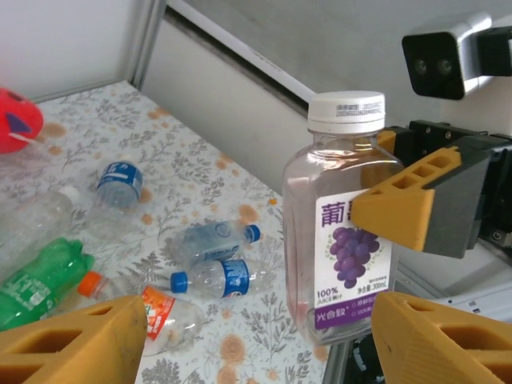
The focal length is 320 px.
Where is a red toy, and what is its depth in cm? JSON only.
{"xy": [20, 115], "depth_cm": 45.3}
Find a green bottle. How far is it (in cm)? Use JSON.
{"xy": [33, 291], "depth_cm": 33.4}
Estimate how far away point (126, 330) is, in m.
0.08
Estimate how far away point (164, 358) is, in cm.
40.4
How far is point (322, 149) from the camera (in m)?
0.17
